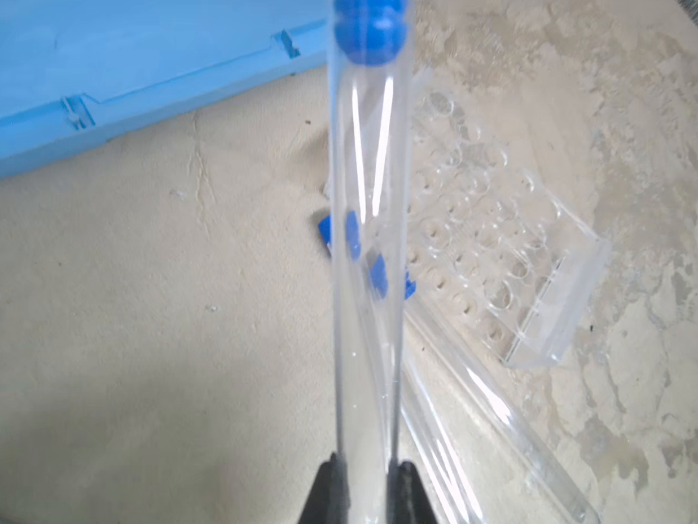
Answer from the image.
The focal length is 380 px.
### Calculate the distance from the point at (414, 328) to the point at (286, 392). Answer in centimetres. Answer in a sentence.
The distance of the point at (414, 328) from the point at (286, 392) is about 6.9cm.

### What's the distance to the point at (286, 392) from the camera position, in centimetres? Answer in a sentence.
The distance between the lens and the point at (286, 392) is 16.9cm.

### hey which is further back, the point at (247, 105) or the point at (109, 180)
Answer in a sentence.
Between the point at (247, 105) and the point at (109, 180), the greater distance from the camera belongs to the point at (247, 105).

### What margin of depth does the point at (414, 328) have over the point at (205, 413), in centimetres? Answer in a sentence.
Along the optical axis, the point at (414, 328) is offset behind the point at (205, 413) by 3.1cm.

### i need the depth for the point at (174, 385)
Answer in centimetres. Answer in a sentence.
Judging by eye, the point at (174, 385) is 16.1cm from the camera.

### The point at (456, 480) is how far from the camera, in centimetres? Answer in a sentence.
The z-distance from the camera to the point at (456, 480) is 17.5cm.

